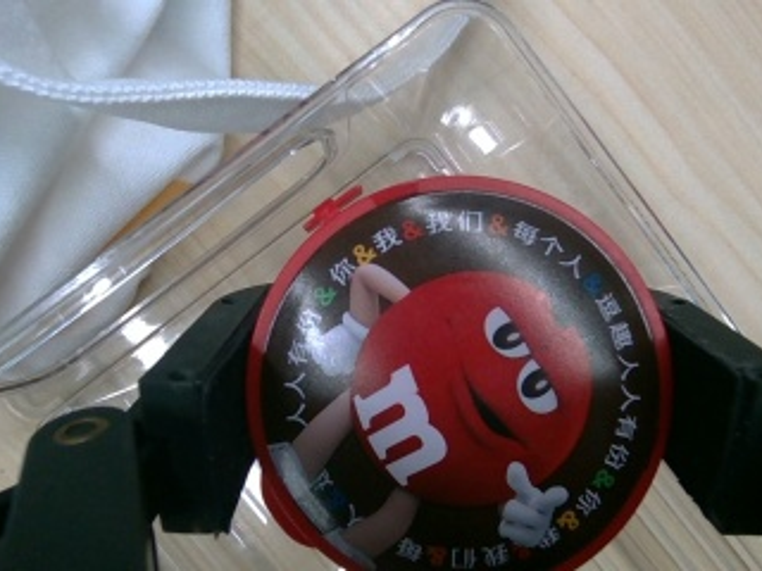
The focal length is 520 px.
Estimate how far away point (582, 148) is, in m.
0.174
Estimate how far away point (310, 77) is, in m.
0.167
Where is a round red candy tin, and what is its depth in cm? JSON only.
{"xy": [460, 386], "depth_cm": 7.4}
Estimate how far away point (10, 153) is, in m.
0.108
